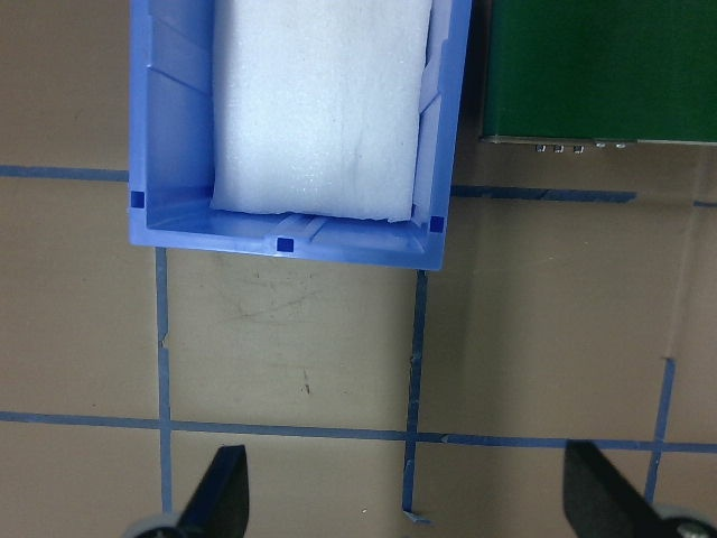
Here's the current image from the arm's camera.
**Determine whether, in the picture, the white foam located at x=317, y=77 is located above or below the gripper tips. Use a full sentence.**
The white foam located at x=317, y=77 appears above the gripper tips in the picture.

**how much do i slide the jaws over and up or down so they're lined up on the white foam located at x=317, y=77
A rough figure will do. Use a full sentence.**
To line the gripper up with the white foam located at x=317, y=77, it should move 5 centimetres to the left and 18 centimetres up.

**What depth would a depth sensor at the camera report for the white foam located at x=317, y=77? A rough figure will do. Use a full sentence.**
The white foam located at x=317, y=77 is at a depth of 41 centimetres.

